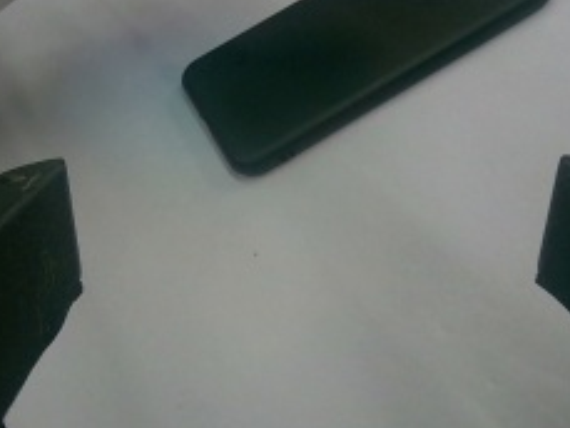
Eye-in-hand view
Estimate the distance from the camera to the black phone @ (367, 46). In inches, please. 9.3
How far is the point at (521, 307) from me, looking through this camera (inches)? 7.0
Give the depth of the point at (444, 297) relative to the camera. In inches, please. 7.3
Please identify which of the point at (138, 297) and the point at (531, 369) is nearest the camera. point at (531, 369)
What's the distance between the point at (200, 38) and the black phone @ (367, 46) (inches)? 3.8
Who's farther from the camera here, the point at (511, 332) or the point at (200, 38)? point at (200, 38)
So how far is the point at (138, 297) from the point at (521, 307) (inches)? 5.5
